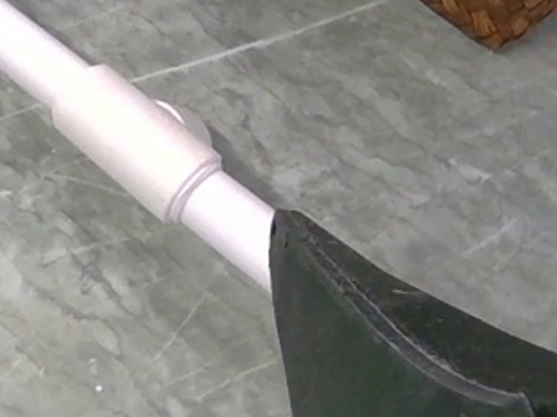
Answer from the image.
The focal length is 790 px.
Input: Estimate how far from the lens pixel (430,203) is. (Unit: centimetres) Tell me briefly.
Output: The range from the camera to pixel (430,203) is 35.4 cm.
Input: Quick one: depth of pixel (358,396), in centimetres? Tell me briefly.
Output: Seen from the camera, pixel (358,396) lies at a depth of 10.0 cm.
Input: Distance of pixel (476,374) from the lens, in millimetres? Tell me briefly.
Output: Relative to the camera, pixel (476,374) sits at a depth of 80 mm.
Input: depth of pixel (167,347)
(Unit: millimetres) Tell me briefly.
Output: Pixel (167,347) has a depth from the camera of 324 mm.
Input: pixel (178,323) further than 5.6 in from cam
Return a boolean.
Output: True
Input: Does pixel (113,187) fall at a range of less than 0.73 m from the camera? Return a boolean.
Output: True
